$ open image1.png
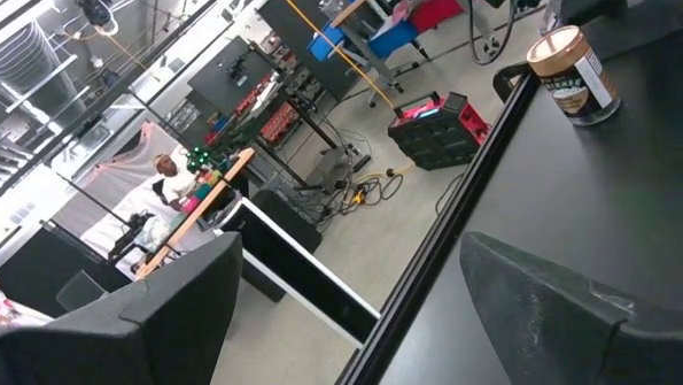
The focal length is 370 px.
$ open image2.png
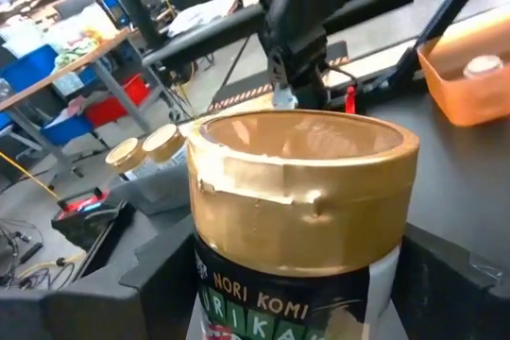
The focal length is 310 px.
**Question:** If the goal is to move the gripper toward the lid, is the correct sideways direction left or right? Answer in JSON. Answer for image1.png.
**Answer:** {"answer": "right"}

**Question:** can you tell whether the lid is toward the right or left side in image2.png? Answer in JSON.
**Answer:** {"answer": "left"}

